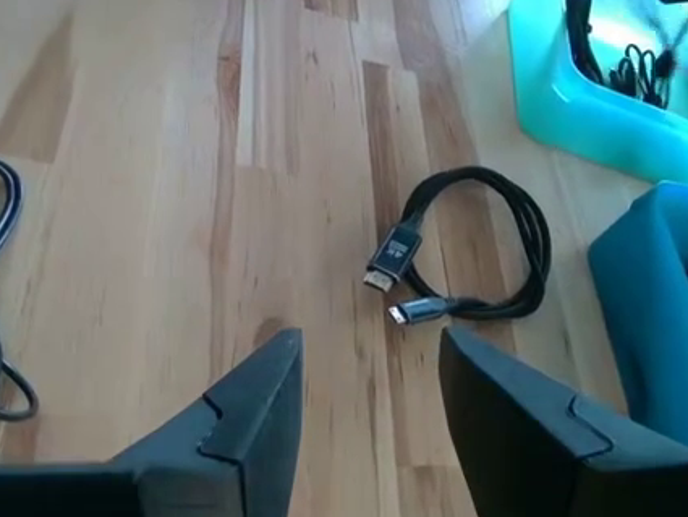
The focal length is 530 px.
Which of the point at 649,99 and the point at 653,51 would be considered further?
the point at 653,51

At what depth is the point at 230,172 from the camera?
0.305 m

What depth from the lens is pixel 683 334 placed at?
299 mm

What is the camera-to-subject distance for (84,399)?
227 mm

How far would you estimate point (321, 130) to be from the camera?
0.344 metres

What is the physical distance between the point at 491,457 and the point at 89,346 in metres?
0.209

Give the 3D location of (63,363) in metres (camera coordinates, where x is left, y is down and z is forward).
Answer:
(0.125, 0.047, 0.230)

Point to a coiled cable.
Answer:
[465, 266]

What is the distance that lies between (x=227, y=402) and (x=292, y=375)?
0.017 metres

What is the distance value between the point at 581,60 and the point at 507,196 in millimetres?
142

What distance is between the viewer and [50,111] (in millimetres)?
281

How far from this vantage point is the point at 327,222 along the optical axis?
314 mm

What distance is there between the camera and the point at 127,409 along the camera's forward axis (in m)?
0.231

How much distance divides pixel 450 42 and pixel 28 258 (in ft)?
1.163

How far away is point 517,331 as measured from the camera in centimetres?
33.0

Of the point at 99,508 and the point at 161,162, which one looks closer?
the point at 99,508

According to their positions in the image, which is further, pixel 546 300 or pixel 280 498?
pixel 546 300

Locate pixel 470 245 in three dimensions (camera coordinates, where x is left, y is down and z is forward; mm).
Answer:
(-82, -8, 347)
